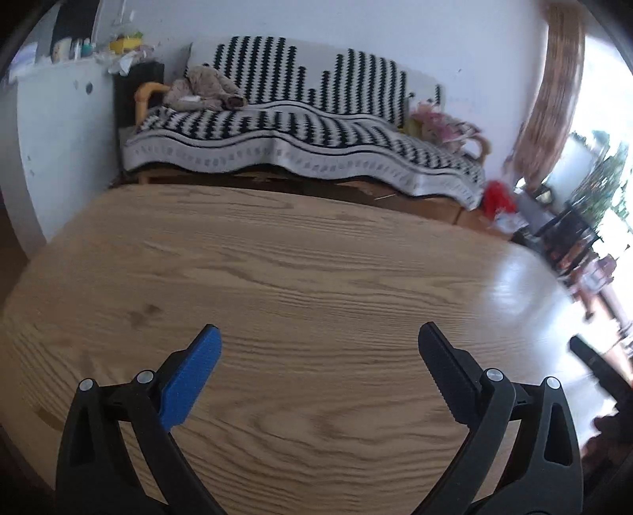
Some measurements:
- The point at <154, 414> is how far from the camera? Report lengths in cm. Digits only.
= 4.7
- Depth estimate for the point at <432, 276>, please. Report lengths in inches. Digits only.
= 12.6
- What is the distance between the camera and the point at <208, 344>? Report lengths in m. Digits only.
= 0.095
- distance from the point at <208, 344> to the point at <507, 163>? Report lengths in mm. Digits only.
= 2701
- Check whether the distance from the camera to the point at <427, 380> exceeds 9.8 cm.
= yes
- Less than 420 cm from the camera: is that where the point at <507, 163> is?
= yes
